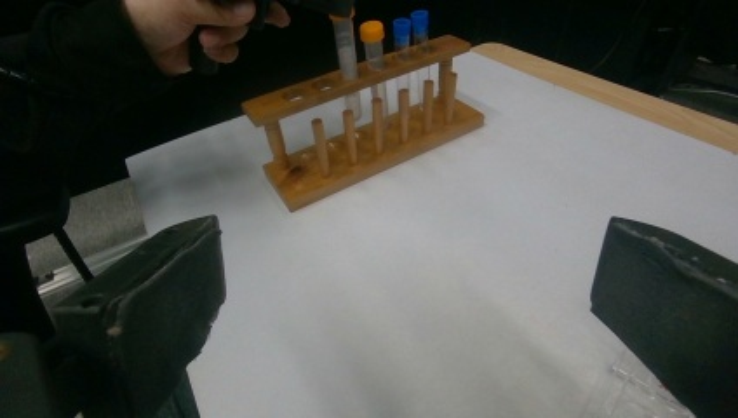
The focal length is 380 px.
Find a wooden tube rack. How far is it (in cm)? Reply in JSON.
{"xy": [308, 173], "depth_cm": 36.7}
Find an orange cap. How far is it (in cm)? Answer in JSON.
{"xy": [373, 28], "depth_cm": 33.4}
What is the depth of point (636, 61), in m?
1.381
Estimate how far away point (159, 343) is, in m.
0.064
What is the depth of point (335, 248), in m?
0.315
